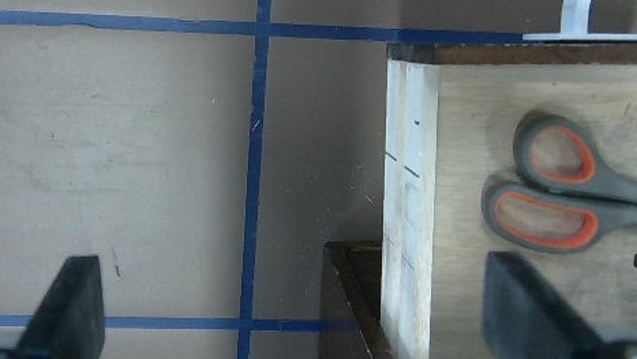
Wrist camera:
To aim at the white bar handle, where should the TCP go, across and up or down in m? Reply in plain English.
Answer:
That's 0.150m right and 0.055m up.
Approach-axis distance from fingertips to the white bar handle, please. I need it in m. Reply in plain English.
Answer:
0.177m more.
